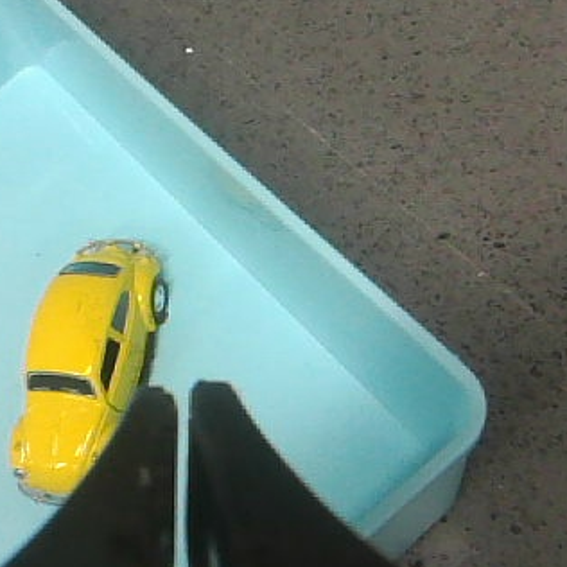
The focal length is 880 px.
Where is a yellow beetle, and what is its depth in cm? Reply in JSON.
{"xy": [99, 313], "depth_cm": 34.1}
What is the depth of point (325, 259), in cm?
26.0
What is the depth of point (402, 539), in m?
0.278
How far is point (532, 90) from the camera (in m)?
0.381
